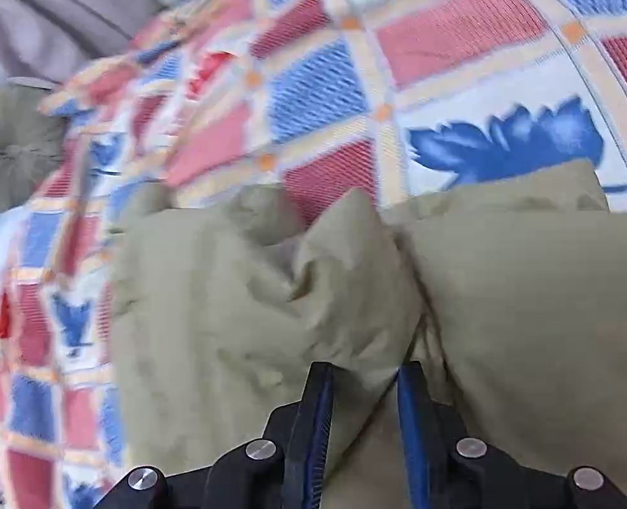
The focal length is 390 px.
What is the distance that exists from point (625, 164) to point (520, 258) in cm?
14.7

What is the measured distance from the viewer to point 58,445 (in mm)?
478

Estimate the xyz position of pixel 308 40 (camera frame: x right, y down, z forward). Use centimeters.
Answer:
(-1.1, -22.1, 36.2)

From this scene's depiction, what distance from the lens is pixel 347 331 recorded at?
12.0 cm

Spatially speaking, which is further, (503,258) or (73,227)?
(73,227)

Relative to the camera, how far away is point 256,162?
37.0 cm

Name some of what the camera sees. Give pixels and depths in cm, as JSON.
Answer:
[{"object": "jacket", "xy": [346, 276], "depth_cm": 12.5}]

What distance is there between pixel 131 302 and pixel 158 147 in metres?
0.34

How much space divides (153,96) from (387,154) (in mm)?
421

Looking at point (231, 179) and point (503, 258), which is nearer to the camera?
point (503, 258)

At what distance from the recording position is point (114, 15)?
2.590 feet

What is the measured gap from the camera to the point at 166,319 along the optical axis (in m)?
0.16

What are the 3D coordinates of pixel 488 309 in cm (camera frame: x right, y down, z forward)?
(5.4, 1.7, 11.3)

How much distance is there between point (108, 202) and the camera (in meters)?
0.53

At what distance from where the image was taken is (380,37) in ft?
1.07

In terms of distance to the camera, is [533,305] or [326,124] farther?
[326,124]

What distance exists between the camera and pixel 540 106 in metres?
0.22

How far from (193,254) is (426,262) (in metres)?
0.09
